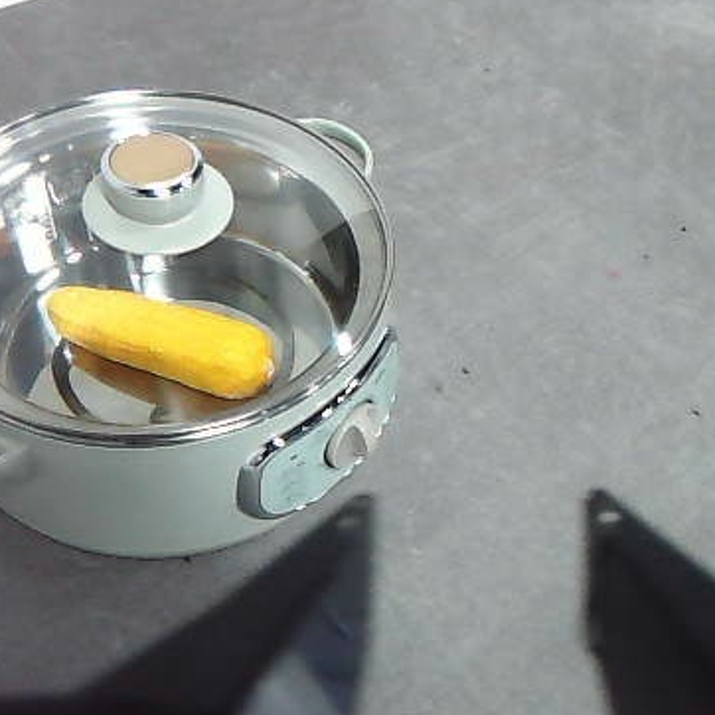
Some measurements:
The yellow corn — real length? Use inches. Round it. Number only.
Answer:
5
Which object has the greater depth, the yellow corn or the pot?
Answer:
yellow corn
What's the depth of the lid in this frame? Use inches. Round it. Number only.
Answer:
16
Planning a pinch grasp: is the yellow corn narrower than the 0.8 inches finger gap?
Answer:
no
